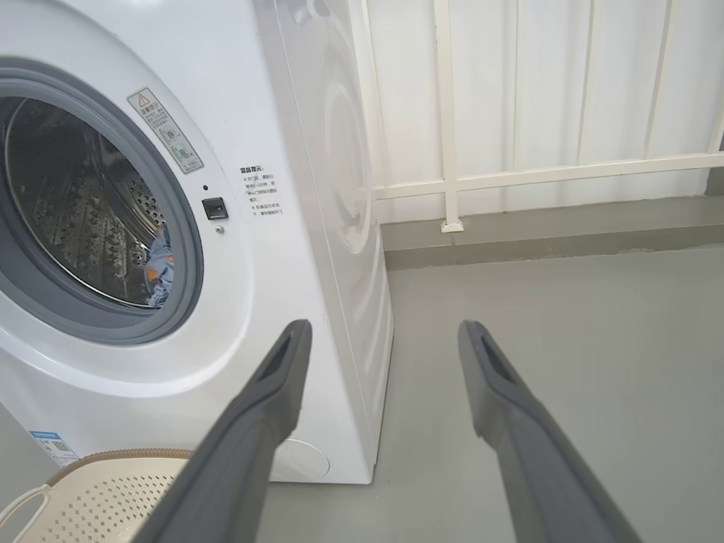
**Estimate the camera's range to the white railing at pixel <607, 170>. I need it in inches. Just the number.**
38

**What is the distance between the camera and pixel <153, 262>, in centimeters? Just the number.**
53

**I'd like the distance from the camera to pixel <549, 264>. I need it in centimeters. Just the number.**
101

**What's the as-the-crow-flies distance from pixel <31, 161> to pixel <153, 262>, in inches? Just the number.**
9

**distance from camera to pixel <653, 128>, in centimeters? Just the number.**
94

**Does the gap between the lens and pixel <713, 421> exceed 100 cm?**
No.

